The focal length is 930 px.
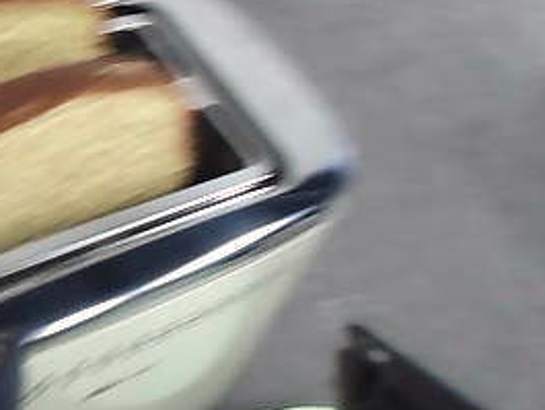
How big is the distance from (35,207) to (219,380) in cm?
17.8

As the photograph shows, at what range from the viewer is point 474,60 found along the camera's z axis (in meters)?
0.838

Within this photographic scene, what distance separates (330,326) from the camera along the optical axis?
0.580 m

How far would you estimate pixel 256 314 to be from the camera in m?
0.416

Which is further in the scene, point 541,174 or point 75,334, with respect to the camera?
point 541,174

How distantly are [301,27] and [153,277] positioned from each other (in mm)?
493

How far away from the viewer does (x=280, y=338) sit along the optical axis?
562 mm

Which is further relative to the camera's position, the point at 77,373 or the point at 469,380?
the point at 469,380

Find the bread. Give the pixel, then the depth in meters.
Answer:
[56,157], 0.306 meters

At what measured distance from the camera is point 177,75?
40.2 cm

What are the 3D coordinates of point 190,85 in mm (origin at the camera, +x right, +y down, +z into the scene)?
(-35, -52, 399)

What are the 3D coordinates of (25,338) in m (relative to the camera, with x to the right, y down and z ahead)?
(-0.079, 0.043, 0.297)

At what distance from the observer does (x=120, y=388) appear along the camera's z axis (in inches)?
14.53

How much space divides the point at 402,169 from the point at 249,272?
361 millimetres

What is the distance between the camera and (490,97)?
2.648 ft

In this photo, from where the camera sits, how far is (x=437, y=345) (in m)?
0.601

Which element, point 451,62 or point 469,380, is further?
point 451,62

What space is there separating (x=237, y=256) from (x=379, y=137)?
388 mm
